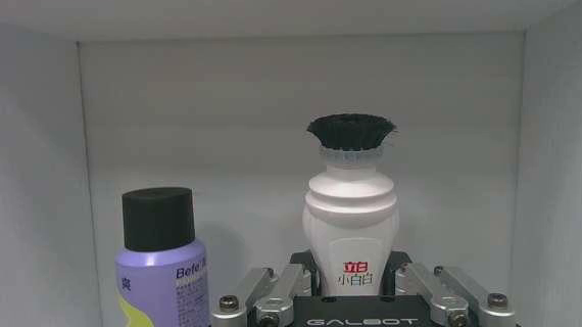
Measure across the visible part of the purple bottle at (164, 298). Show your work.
Real size ≈ 4.2 cm
Edges: (120, 301), (207, 296)
Size in pixels = √((207 - 120)² + (301 - 296)²) = 87 px
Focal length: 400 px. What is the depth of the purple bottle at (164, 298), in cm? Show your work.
Depth = focal length · real size / size in pixels = 400 · 4.2 / 87 = 19.3 cm
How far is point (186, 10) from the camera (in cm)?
17.1
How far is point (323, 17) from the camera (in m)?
0.188
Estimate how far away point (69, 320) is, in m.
0.237
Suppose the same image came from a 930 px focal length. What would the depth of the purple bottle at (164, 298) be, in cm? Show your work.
Depth = focal length · real size / size in pixels = 930 · 4.2 / 87 = 44.9 cm
